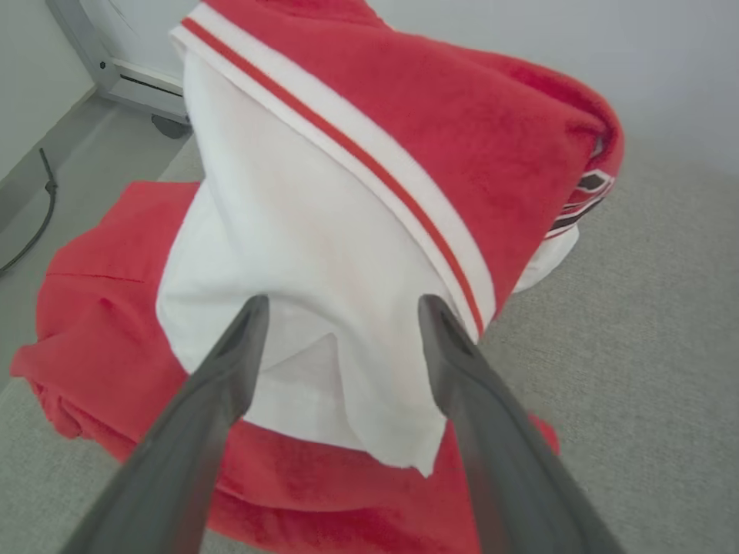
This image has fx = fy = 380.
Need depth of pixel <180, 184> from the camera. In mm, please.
approximately 169 mm
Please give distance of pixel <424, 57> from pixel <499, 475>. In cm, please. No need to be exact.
approximately 11 cm
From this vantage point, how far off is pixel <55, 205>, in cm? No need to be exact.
approximately 63 cm
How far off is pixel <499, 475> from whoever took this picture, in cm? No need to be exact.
approximately 6 cm
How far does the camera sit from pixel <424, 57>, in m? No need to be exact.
approximately 0.11 m
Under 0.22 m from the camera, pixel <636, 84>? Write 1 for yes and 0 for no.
0
